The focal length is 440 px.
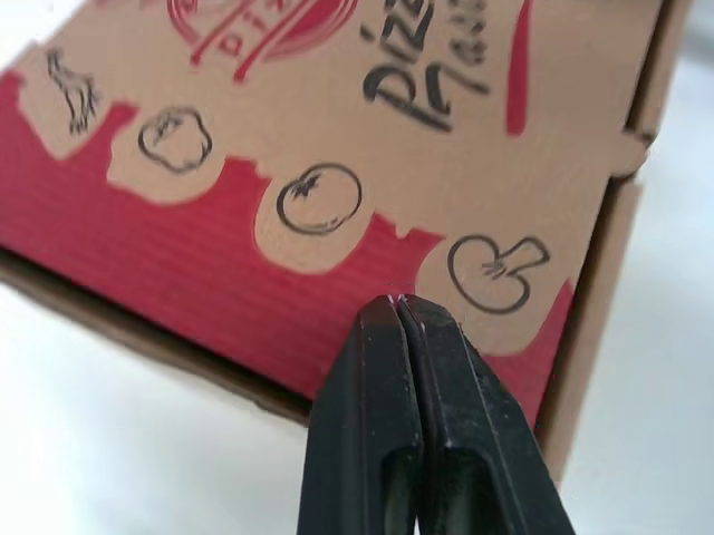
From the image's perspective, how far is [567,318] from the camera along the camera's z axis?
105 mm

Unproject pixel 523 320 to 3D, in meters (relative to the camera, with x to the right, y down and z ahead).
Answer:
(0.039, 0.012, 0.103)

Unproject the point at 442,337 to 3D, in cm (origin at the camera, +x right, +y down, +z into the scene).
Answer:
(1.4, 1.1, 7.4)

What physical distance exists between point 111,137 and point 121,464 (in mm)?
96

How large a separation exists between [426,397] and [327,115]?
85mm

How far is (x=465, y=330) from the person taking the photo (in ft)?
0.334

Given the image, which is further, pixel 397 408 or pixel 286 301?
pixel 286 301

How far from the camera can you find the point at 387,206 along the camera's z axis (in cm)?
11.2

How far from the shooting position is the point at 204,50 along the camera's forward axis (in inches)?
5.07

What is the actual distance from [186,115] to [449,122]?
7.2cm

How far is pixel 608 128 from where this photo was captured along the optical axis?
0.390 ft

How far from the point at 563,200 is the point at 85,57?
14.3 cm

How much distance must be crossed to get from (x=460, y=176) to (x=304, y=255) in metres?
0.046

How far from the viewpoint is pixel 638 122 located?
125mm

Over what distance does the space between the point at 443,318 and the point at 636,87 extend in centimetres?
9.9

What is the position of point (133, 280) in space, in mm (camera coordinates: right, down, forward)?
(-54, 3, 105)

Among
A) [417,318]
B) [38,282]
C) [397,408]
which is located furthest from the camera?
[38,282]

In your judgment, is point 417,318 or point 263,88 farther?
point 263,88

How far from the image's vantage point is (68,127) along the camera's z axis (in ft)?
0.396

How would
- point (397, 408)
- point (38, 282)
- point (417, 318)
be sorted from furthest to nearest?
point (38, 282) → point (417, 318) → point (397, 408)

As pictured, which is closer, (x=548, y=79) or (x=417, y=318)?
(x=417, y=318)

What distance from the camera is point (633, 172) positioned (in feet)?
0.375

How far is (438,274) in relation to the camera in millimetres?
107
